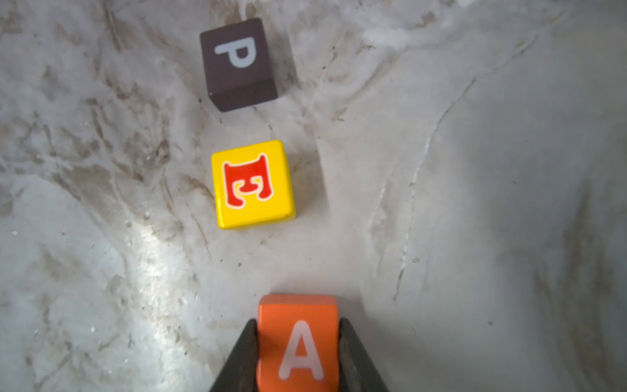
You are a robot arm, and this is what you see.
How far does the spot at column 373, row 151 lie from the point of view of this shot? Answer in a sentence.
The spot at column 373, row 151 is at a depth of 0.110 meters.
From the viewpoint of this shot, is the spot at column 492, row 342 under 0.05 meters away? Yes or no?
No
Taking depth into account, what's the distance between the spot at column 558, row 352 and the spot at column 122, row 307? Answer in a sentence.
Taking depth into account, the spot at column 558, row 352 and the spot at column 122, row 307 are 0.180 meters apart.
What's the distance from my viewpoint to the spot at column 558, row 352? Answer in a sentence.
The distance between the camera and the spot at column 558, row 352 comes out to 0.098 meters.
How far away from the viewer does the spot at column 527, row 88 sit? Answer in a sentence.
The distance from the camera to the spot at column 527, row 88 is 0.114 meters.
